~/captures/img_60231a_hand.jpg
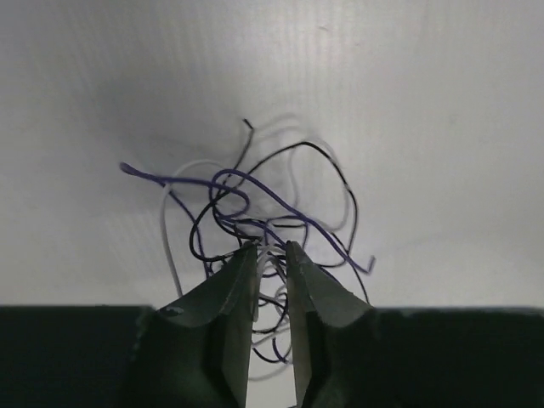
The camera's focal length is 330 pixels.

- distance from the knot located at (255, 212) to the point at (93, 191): 7.7 cm
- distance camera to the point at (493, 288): 24.6 cm
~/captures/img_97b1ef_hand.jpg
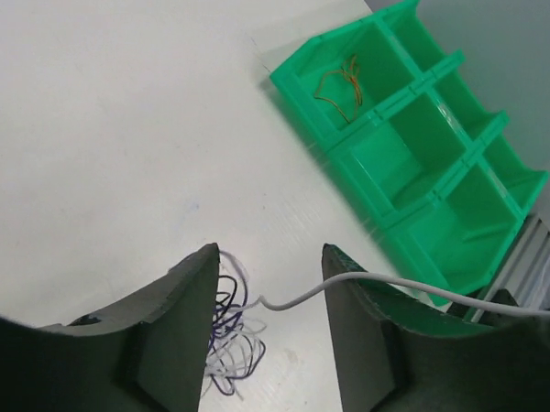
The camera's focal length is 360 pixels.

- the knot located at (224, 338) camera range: 34.6 cm
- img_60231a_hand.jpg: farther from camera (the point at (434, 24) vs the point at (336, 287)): the point at (434, 24)
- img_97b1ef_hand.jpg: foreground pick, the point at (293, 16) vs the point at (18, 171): the point at (18, 171)
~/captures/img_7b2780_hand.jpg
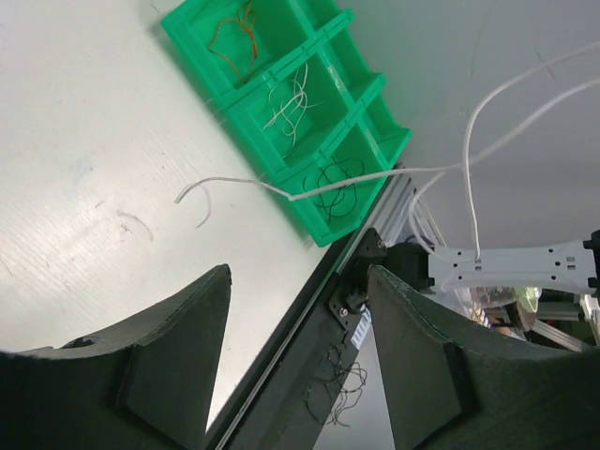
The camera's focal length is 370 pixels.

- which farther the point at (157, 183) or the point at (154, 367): the point at (157, 183)
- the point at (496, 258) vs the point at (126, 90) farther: the point at (496, 258)
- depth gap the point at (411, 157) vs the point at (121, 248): 42.3 cm
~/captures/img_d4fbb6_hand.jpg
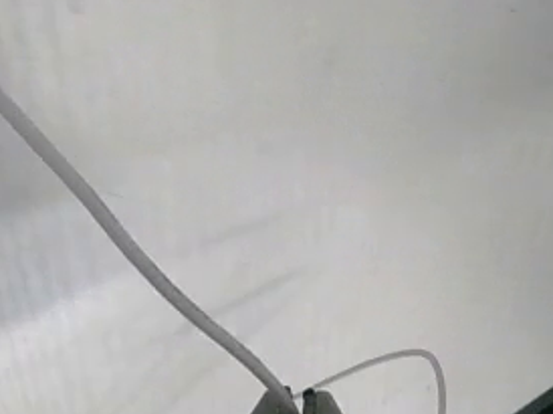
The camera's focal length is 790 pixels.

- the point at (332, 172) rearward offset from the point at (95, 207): 4.2 cm
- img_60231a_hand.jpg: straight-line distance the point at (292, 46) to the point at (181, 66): 4.6 cm
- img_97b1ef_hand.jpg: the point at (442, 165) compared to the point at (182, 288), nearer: the point at (182, 288)
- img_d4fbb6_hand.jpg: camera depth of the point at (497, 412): 37.2 cm
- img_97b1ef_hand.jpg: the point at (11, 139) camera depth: 31.9 cm
